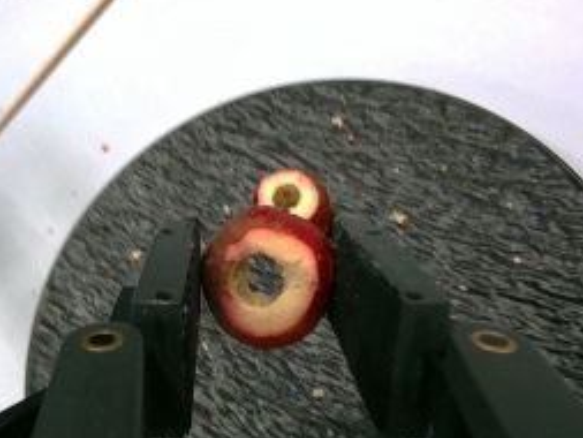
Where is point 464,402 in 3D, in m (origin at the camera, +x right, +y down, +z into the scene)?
(0.021, 0.022, 0.064)

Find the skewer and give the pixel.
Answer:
[51, 65]

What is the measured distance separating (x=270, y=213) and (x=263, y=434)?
0.344 feet

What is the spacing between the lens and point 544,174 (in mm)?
182

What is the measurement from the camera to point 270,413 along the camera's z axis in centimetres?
16.9

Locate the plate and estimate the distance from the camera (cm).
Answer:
(482, 247), 18.0 cm

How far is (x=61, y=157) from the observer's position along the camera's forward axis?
0.910 feet

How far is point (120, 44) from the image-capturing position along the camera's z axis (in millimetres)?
323

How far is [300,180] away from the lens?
0.629ft

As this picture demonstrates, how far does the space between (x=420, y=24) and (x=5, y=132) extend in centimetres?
25.6

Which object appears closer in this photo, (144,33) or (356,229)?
(356,229)

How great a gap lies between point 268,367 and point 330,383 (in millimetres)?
23

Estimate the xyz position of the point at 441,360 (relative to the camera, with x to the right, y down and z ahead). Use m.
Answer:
(0.020, 0.020, 0.072)

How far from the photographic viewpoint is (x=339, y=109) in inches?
8.67

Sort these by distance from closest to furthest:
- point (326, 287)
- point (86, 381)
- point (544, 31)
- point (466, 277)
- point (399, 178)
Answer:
point (86, 381)
point (326, 287)
point (466, 277)
point (399, 178)
point (544, 31)

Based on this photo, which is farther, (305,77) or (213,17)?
(213,17)

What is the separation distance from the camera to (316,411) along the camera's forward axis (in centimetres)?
16.7

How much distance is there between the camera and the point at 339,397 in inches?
6.60
